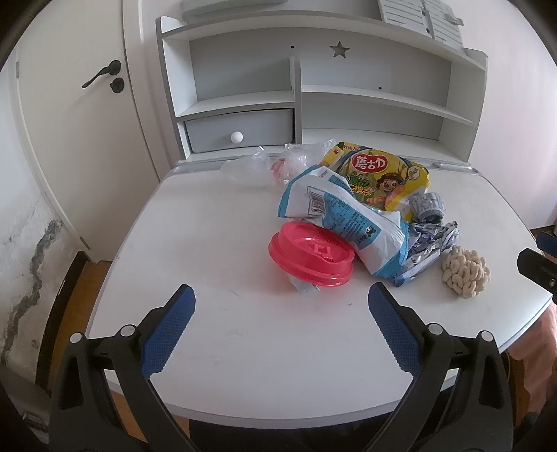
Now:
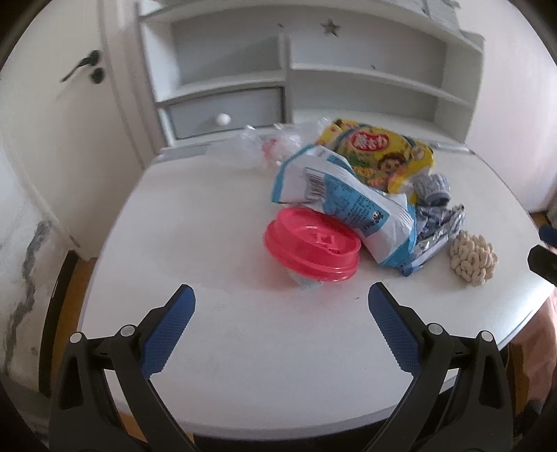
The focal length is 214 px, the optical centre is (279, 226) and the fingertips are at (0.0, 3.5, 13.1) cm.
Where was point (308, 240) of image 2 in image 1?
[306, 250]
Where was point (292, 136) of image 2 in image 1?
[299, 156]
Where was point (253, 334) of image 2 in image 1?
[253, 332]
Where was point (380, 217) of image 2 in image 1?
[372, 232]
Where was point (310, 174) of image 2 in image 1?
[312, 192]
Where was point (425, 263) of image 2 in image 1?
[416, 275]
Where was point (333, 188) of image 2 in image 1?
[331, 205]
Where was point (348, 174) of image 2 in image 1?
[346, 193]
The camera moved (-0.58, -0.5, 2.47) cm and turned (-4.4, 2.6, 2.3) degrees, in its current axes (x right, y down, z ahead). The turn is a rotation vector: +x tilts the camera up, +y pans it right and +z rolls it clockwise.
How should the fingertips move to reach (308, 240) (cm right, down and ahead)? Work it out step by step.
Same point in image 1: (306, 250)
Lens distortion: small
With the camera's turn undone = (306, 250) rotated by (4.4, -2.6, -2.3) degrees = (297, 233)
Shift in x = 297 - 308 = -11 px
Pixels from centre = 297 - 279 = 18 px
Depth = (focal length * move right - pixels from centre * move ahead) / shift = (214 * (-0.58) - 18 * 2.47) / (-11) = (-124.12 - 44.46) / (-11) = -168.58 / (-11) = 15.3 cm
Right of the camera = (x - centre x) * depth / focal length = (308 - 279) * 15.3 / 214 = 2.1 cm
Down from the camera = (y - centre y) * depth / focal length = (240 - 226) * 15.3 / 214 = 1.0 cm
Offset = (right, down, depth) - fingertips = (2.1, 1.0, 15.3) - (0.0, 3.5, 13.1) = (2.1, -2.5, 2.2) cm
Between the fingers? no
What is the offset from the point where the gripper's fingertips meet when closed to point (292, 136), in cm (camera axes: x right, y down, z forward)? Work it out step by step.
Same point in image 1: (299, 156)
Lens distortion: small
With the camera's turn undone = (299, 156) rotated by (4.4, -2.6, -2.3) degrees = (286, 137)
Shift in x = 286 - 292 = -6 px, too small to triangulate
Depth: about 27.1 cm
Right of the camera: about 1.7 cm
Down from the camera: about -12.2 cm
Offset = (right, down, depth) - fingertips = (1.7, -12.2, 27.1) - (0.0, 3.5, 13.1) = (1.7, -15.7, 14.0) cm
Between the fingers? no
